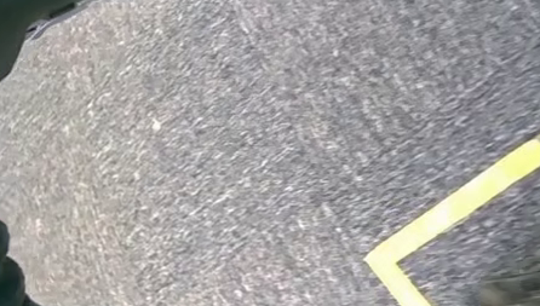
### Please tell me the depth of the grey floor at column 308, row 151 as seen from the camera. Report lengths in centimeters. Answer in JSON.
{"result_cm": 49.7}

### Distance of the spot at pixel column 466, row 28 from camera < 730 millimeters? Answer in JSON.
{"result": true}

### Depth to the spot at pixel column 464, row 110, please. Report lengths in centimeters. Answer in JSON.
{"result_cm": 40.7}

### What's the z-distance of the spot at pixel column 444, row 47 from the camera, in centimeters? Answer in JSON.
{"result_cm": 41.4}

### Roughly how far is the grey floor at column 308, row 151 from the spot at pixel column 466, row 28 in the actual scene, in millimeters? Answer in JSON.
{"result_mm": 183}

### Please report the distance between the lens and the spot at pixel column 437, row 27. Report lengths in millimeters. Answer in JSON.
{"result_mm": 417}

